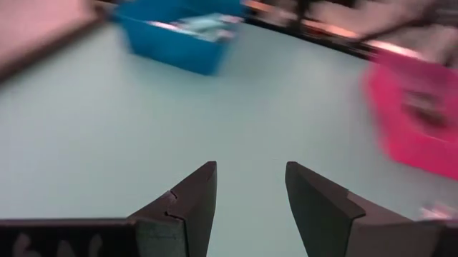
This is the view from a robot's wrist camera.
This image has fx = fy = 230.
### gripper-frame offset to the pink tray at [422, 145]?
Right: 0.261 m, then down: 0.076 m, then forward: 0.203 m.

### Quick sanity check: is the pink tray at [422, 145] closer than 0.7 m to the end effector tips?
Yes.

